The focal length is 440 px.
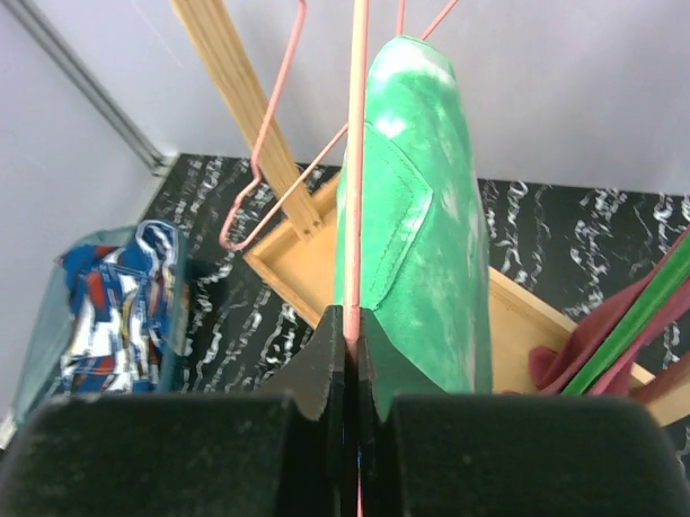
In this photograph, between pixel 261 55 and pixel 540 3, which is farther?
pixel 261 55

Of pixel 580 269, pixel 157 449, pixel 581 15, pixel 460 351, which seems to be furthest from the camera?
pixel 580 269

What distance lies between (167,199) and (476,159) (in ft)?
2.05

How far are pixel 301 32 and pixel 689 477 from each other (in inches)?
29.48

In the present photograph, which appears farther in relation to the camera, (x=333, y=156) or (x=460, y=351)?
(x=333, y=156)

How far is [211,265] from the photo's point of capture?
32.15 inches

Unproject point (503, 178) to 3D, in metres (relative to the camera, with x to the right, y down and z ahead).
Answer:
(0.279, -0.141, 0.768)

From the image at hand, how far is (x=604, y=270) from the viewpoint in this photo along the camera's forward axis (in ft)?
2.12

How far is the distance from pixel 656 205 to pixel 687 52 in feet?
0.86

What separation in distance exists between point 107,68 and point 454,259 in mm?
850

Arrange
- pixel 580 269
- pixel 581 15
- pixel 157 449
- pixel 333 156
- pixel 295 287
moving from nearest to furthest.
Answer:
1. pixel 157 449
2. pixel 581 15
3. pixel 580 269
4. pixel 295 287
5. pixel 333 156

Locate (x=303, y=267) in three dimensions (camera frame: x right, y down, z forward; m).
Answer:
(-0.070, 0.016, 0.760)

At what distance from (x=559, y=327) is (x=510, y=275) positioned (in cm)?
12.6

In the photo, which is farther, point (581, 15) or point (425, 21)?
point (425, 21)

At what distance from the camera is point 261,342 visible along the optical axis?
0.71 m

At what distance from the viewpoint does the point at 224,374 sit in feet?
2.30

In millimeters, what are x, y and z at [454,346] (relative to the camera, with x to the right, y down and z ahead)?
(48, 38, 190)

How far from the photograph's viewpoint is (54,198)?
83.2 centimetres

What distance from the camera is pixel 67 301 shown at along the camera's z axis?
76.8cm

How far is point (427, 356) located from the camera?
178 millimetres

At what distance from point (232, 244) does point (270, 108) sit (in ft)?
1.05

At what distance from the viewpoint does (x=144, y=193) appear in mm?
987

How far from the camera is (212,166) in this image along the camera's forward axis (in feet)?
3.12
